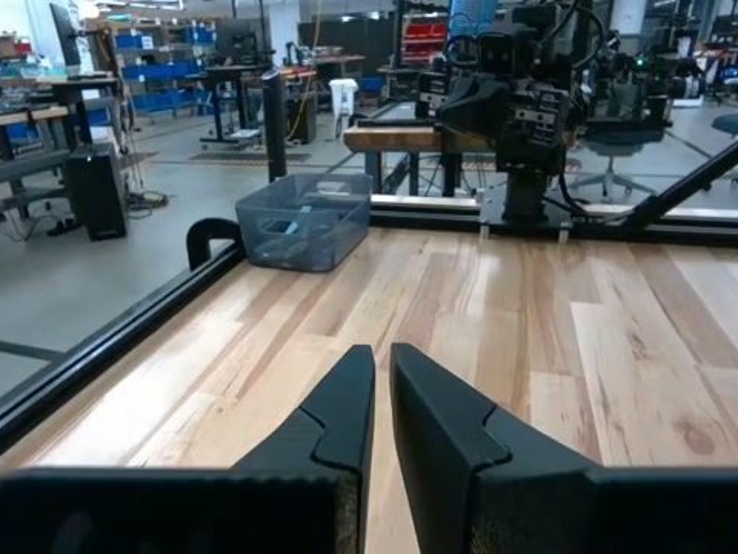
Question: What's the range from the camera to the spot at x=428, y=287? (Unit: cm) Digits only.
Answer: 59.0

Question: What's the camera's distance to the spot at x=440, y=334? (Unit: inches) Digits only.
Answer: 19.3

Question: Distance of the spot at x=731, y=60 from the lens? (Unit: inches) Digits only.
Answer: 176.4

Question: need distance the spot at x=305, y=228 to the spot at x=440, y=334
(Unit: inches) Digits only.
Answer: 9.0

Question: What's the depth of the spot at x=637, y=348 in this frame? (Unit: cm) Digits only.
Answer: 46.2

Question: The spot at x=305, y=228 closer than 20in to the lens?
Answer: no

